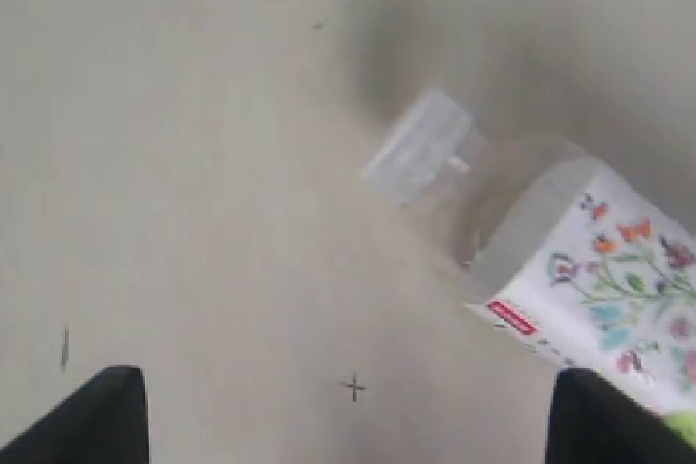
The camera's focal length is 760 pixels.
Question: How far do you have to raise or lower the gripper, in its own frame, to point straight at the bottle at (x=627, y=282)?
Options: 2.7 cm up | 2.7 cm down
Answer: 2.7 cm down

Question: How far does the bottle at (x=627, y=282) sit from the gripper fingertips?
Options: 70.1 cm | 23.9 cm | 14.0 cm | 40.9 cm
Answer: 14.0 cm

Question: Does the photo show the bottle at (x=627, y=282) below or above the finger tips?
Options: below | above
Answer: above

